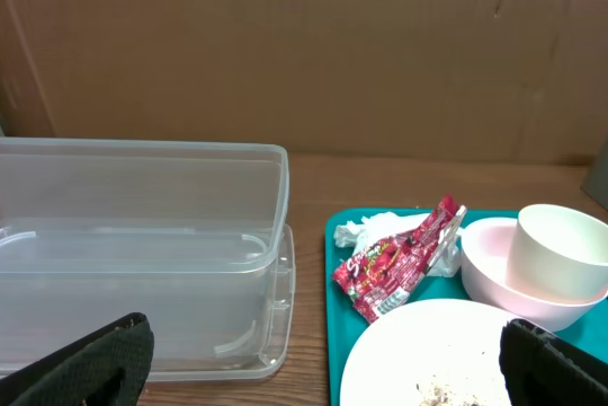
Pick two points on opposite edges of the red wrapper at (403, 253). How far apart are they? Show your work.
Real size ≈ 4.6 cm
Endpoints: (392, 235), (420, 280)
Apparent size = √((420 - 392)² + (280 - 235)²) = 53 px
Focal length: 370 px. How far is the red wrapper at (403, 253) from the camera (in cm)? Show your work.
Distance = focal length × real size / apparent size = 370 × 4.6 / 53 = 32.1 cm
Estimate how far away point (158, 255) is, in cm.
36.7
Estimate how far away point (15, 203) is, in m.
0.376
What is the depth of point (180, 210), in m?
0.397
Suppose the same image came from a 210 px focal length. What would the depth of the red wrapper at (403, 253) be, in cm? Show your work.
Distance = focal length × real size / apparent size = 210 × 4.6 / 53 = 18.2 cm
